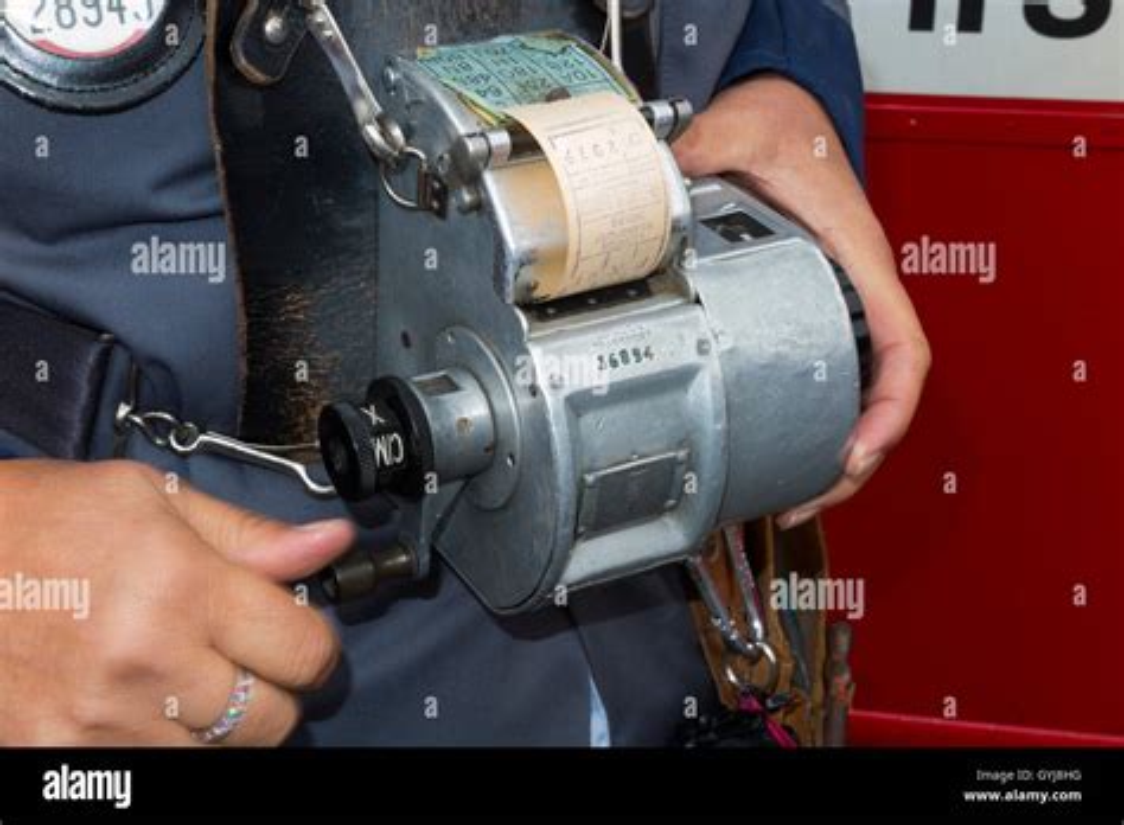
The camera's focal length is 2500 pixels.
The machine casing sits 27.7 inches from the camera.
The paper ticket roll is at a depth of 27.5 inches.
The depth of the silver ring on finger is 27.4 inches.
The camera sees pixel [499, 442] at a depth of 28.3 inches.
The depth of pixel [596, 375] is 27.6 inches.
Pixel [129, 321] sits 29.9 inches from the camera.
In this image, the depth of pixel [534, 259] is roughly 27.3 inches.
